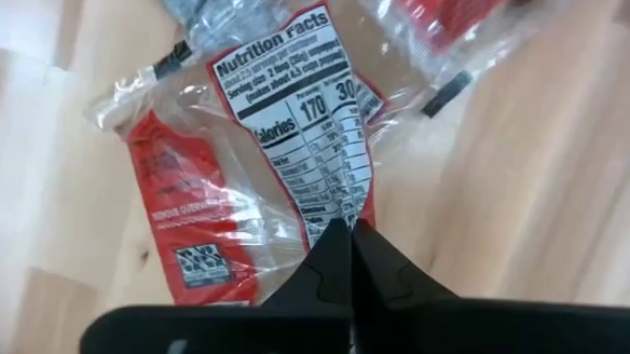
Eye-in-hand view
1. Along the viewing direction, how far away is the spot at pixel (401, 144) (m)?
0.156 m from the camera.
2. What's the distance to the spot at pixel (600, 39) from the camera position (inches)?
The camera is 6.0 in from the spot at pixel (600, 39).
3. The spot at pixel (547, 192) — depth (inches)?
Approximately 6.2 in.
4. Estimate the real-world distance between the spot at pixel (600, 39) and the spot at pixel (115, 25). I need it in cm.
~21.5 cm
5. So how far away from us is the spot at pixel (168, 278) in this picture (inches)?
Approximately 6.0 in.
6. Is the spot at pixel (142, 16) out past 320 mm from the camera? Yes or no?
No.
